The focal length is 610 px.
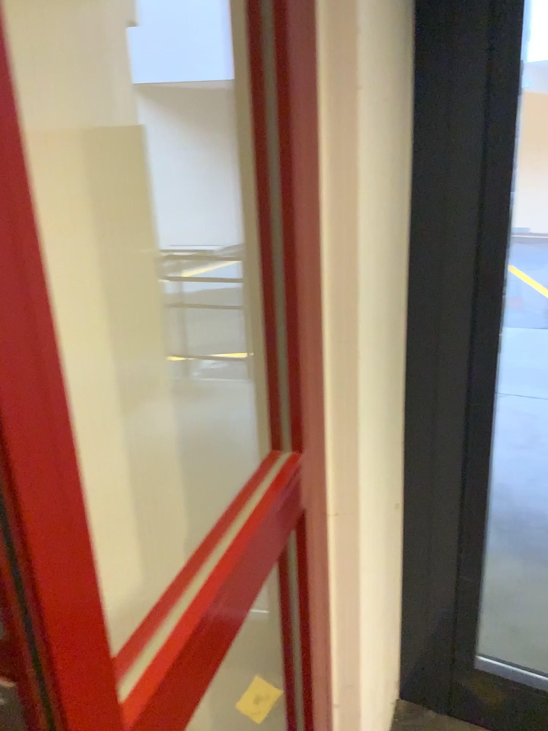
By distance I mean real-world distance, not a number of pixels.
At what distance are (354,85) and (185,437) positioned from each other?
2.20 feet

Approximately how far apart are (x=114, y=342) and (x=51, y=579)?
2.99ft

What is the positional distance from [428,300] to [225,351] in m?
0.54

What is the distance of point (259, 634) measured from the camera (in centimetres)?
124

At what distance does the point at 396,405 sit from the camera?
1396mm

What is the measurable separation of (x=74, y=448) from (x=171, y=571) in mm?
378

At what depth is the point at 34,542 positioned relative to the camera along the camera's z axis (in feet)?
1.20

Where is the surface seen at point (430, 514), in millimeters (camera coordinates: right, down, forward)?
(400, 396, 1534)

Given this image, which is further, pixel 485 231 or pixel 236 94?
pixel 485 231

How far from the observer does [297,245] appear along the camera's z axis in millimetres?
822

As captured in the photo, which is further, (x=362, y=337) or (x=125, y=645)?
(x=362, y=337)

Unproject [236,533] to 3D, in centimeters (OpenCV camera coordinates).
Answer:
(-4, 21, 71)

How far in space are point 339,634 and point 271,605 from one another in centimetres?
15

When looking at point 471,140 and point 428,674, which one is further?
point 428,674

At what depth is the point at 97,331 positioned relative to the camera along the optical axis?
49.7 inches

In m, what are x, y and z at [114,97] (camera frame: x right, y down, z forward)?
(-0.28, -0.47, 1.09)

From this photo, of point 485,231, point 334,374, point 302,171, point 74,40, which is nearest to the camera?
point 302,171

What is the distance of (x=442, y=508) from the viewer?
1508mm

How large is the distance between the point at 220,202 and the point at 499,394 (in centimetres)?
262

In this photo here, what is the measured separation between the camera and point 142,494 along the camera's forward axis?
1.37 m

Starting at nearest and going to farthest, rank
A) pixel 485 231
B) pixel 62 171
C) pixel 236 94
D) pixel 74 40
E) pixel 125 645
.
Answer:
pixel 125 645 → pixel 236 94 → pixel 74 40 → pixel 62 171 → pixel 485 231

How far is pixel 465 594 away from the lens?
1552 millimetres

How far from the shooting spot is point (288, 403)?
888mm
